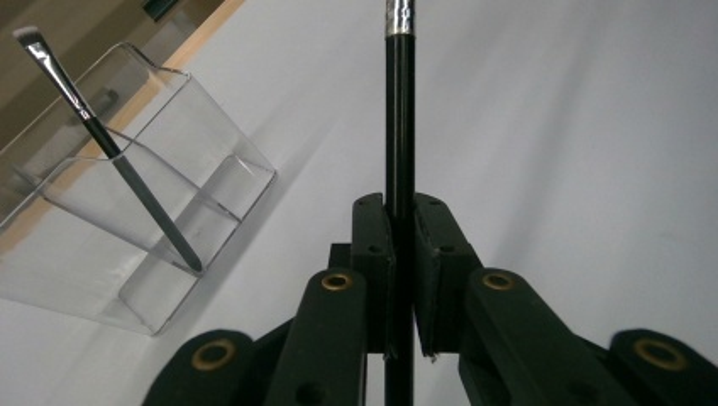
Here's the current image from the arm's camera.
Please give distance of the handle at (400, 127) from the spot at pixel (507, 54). The distance of the handle at (400, 127) from the spot at pixel (507, 54) is about 7.4 inches.
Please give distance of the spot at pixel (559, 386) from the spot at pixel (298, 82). The distance of the spot at pixel (559, 386) from the spot at pixel (298, 82) is about 11.5 inches.
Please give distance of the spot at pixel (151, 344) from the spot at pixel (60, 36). The distance of the spot at pixel (151, 344) from the spot at pixel (60, 36) is about 51.4 inches.
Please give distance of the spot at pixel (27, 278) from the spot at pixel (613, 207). The distance of the spot at pixel (27, 278) from the spot at pixel (613, 207) is about 10.1 inches.
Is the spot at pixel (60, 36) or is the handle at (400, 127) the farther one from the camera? Measured from the camera, the farther of the spot at pixel (60, 36) and the handle at (400, 127) is the spot at pixel (60, 36).
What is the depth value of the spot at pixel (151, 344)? The spot at pixel (151, 344) has a depth from the camera of 8.5 inches.
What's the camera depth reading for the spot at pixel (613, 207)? From the look of it, the spot at pixel (613, 207) is 6.4 inches from the camera.
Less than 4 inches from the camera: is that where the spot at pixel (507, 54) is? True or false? false
